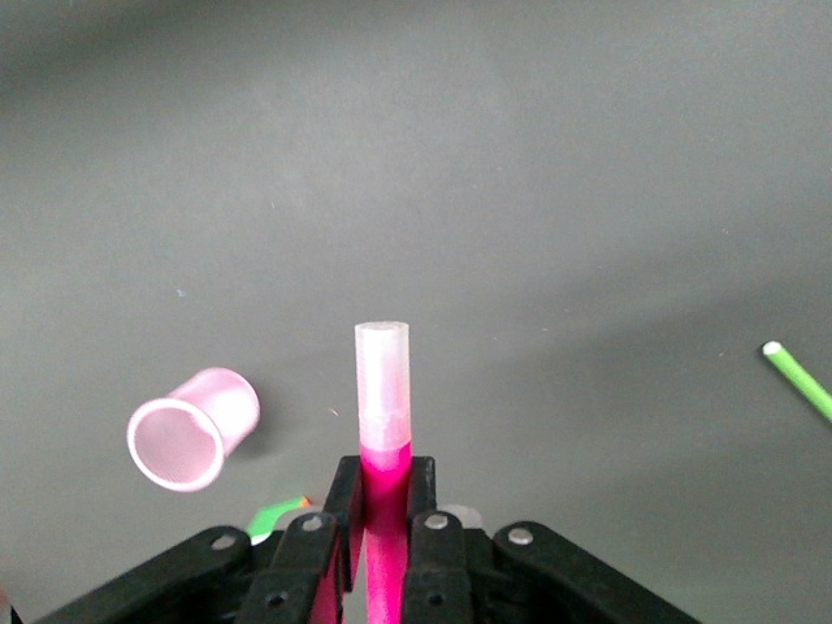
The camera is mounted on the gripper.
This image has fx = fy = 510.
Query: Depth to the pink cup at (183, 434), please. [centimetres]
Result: About 49.4 centimetres.
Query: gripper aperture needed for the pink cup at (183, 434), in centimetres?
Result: Something like 8.8 centimetres.
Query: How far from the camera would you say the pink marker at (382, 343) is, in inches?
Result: 5.7 inches from the camera.
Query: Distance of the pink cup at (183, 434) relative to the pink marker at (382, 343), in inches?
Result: Best guess: 16.8 inches.
